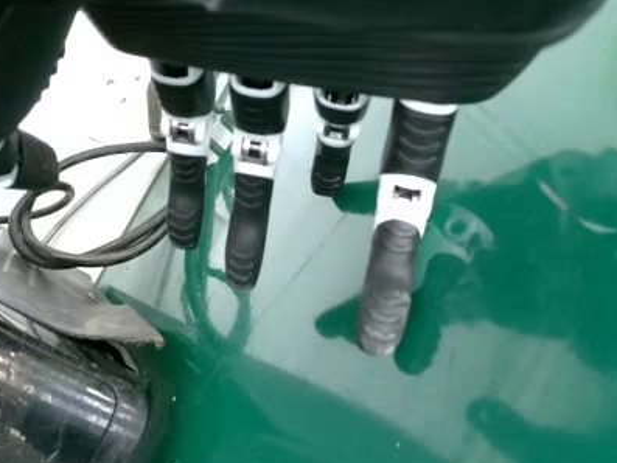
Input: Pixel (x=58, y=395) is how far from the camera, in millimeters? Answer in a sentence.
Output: The distance from the camera to pixel (x=58, y=395) is 183 mm.
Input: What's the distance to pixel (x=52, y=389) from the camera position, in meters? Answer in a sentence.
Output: The distance between the lens and pixel (x=52, y=389) is 0.182 m.
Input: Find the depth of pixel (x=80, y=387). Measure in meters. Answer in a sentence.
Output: The z-distance from the camera to pixel (x=80, y=387) is 0.188 m.
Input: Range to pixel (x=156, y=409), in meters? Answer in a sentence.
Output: Seen from the camera, pixel (x=156, y=409) lies at a depth of 0.209 m.
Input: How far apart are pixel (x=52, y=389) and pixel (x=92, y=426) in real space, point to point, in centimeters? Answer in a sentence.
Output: The distance separating pixel (x=52, y=389) and pixel (x=92, y=426) is roughly 2.1 cm.
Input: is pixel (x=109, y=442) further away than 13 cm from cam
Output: Yes.
